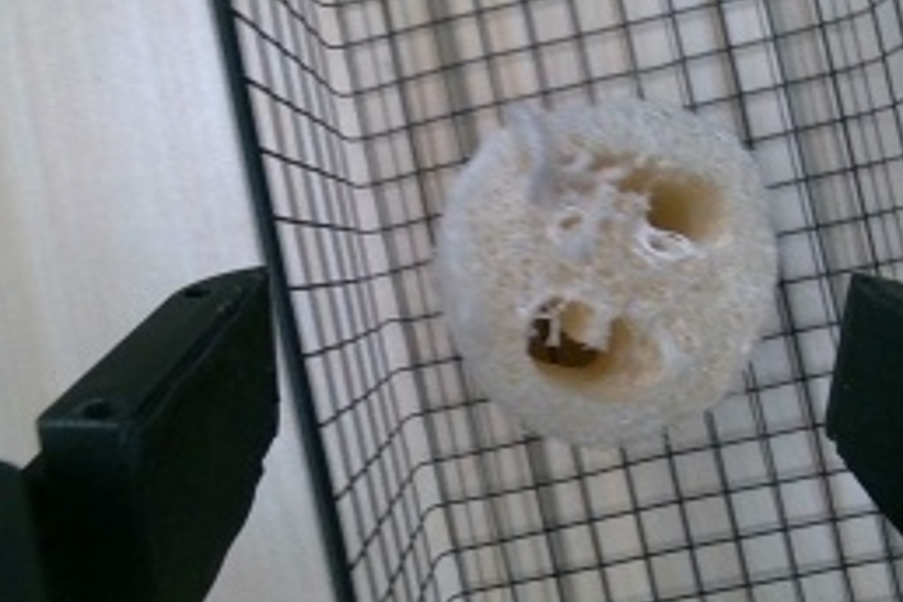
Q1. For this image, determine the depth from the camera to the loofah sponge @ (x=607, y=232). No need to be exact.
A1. Approx. 13 cm.

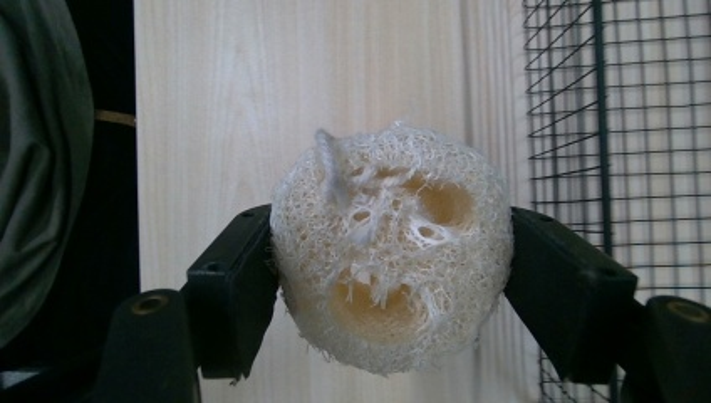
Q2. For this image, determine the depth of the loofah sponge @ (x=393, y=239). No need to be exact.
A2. Approx. 7 cm.

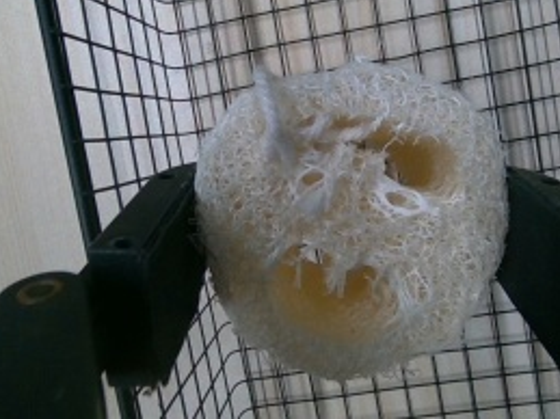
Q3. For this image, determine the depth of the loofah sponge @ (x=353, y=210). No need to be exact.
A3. Approx. 7 cm.

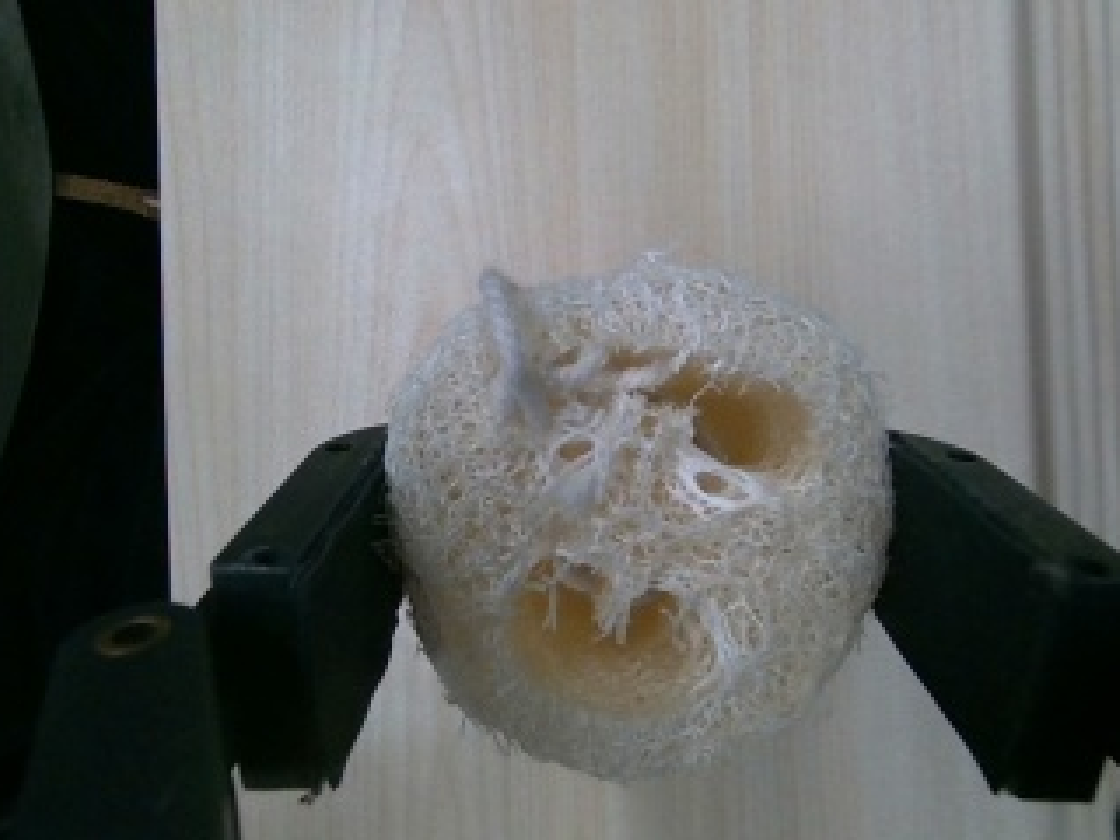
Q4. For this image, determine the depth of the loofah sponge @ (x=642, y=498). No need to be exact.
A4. Approx. 7 cm.

